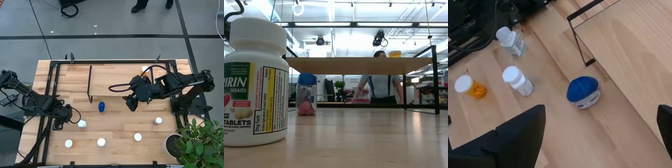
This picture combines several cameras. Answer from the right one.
| the blue bottle at (583,91) to the spot at (567,146) straight line | 140mm |
| the blue bottle at (583,91) camera range | 384mm |
| the spot at (548,33) depth value | 582mm |
| the spot at (528,51) distance from lens | 577mm |
